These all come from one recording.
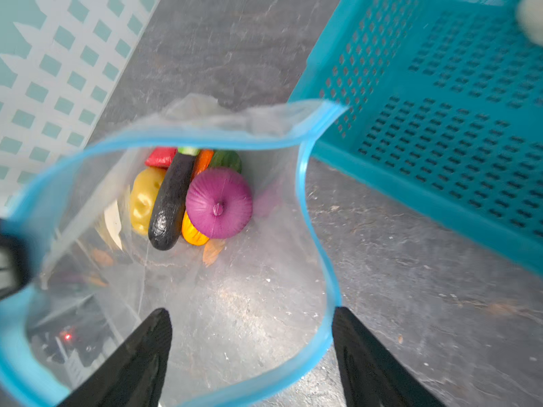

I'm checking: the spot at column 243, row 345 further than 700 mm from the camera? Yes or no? No
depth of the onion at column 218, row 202 225 mm
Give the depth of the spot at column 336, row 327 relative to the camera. 99 mm
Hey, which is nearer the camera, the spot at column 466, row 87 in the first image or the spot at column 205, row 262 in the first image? The spot at column 466, row 87 in the first image
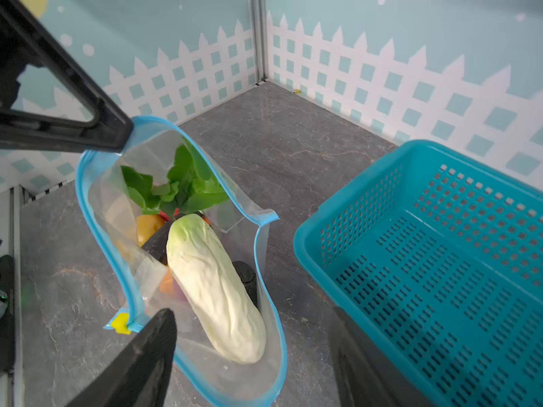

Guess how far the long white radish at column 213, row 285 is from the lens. 178 mm
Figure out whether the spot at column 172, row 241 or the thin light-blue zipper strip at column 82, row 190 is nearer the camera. The thin light-blue zipper strip at column 82, row 190
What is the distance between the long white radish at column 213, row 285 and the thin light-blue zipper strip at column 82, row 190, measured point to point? 109 mm
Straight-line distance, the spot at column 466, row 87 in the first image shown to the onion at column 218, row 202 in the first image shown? 269 mm
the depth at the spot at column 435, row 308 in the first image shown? 225 mm
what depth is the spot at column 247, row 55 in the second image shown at 702 mm
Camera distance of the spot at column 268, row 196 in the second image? 434 mm
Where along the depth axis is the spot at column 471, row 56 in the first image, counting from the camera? 242 mm
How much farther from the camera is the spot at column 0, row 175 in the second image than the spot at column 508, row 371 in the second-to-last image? 252 mm
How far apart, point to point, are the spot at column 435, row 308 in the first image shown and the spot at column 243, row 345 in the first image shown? 203 mm
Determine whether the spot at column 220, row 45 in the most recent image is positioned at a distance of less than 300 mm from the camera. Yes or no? No
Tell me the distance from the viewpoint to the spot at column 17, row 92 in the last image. 101 mm
